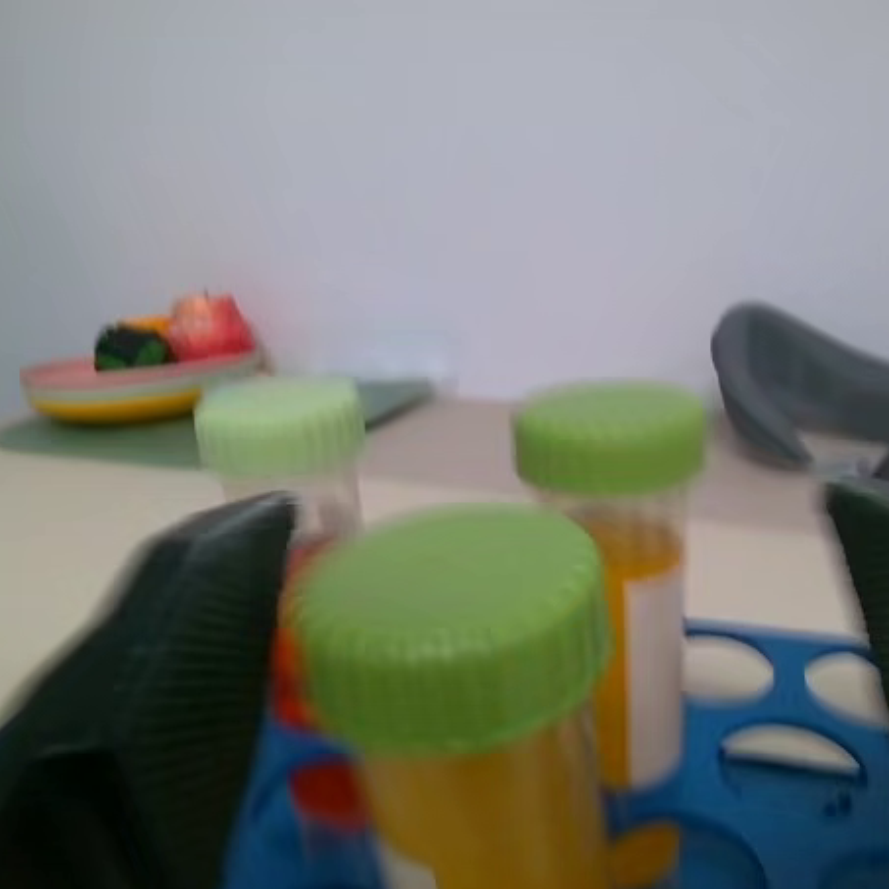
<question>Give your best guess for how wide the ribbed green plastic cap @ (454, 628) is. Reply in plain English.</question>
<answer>Width-wise, the ribbed green plastic cap @ (454, 628) comes in at 3.4cm.</answer>
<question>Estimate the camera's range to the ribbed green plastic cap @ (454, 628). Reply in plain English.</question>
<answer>Looking through the camera, the ribbed green plastic cap @ (454, 628) is about 8.2cm away.</answer>
